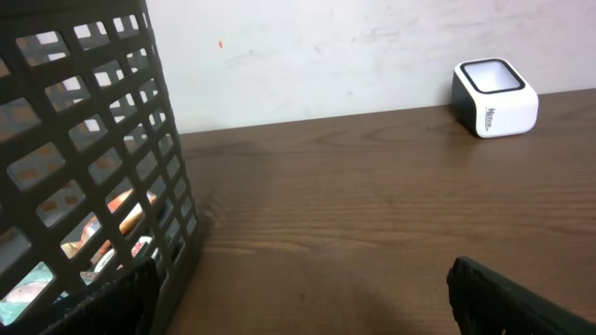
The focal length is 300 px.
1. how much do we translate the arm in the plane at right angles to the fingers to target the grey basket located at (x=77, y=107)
Translate 11.9 cm left and 3.1 cm up.
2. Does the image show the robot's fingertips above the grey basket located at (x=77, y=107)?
No.
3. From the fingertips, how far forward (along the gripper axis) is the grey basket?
Estimated 8.7 cm.
